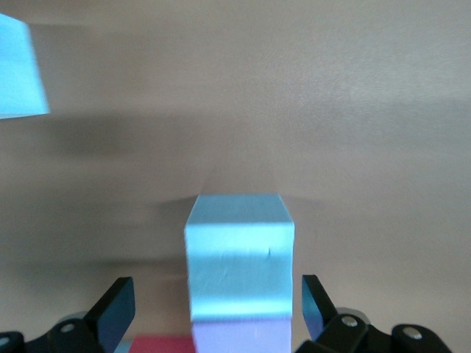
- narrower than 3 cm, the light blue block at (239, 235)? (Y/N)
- N
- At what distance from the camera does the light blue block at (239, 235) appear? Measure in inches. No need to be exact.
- 6 in
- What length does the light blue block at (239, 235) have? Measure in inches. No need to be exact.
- 3 in
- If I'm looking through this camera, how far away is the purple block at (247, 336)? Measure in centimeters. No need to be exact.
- 17 cm
